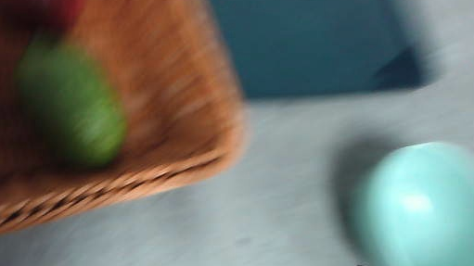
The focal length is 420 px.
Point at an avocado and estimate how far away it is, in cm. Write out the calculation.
Position in the image: (71, 114)
Edge pixels: (30, 46), (115, 158)
Apparent size = √((115 - 30)² + (158 - 46)²) = 141 px
Actual size ≈ 7.6 cm
Depth = focal length · actual size / apparent size = 420 · 7.6 / 141 = 22.6 cm
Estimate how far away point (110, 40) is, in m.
0.304
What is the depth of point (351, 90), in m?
0.372
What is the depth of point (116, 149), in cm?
24.6
